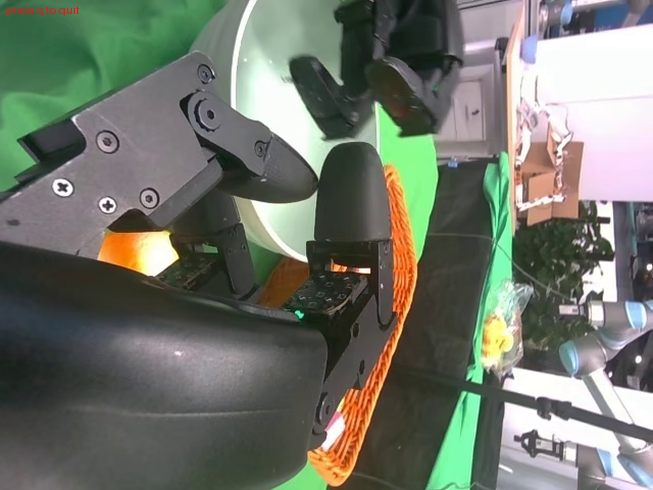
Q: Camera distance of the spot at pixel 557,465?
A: 1272 mm
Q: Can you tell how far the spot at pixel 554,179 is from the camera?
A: 2160 mm
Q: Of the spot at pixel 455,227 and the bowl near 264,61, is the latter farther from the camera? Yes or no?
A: No
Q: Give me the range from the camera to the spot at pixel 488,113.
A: 2035 mm
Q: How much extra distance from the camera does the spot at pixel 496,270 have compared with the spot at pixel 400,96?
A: 870 mm
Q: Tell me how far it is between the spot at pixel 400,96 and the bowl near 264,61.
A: 140 mm
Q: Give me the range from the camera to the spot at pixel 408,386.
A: 911 mm
